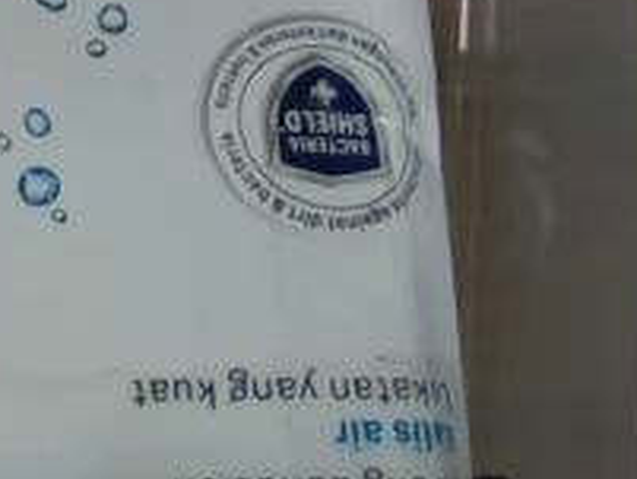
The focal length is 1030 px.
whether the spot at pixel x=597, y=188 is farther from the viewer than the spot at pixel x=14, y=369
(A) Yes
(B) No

A

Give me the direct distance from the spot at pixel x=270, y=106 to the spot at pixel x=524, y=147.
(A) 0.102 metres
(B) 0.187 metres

A

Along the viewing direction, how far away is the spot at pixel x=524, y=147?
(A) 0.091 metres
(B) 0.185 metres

B

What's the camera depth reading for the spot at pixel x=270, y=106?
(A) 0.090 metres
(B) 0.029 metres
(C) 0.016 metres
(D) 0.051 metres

A

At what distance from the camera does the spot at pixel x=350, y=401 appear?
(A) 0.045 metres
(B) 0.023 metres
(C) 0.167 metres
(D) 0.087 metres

D

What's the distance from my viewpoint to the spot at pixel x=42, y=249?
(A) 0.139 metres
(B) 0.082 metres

B

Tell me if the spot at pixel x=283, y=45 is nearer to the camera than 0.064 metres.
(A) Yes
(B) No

B

